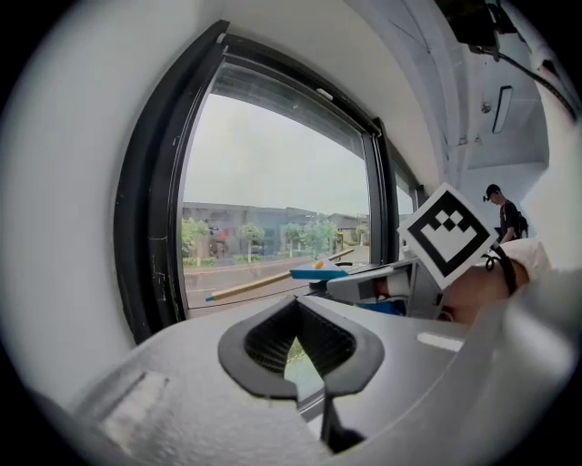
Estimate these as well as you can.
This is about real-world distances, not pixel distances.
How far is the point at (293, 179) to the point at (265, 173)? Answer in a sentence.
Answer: It's about 95 mm.
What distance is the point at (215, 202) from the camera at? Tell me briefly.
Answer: Close to 300 mm.
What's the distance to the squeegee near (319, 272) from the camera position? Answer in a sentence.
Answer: It's 200 mm away.
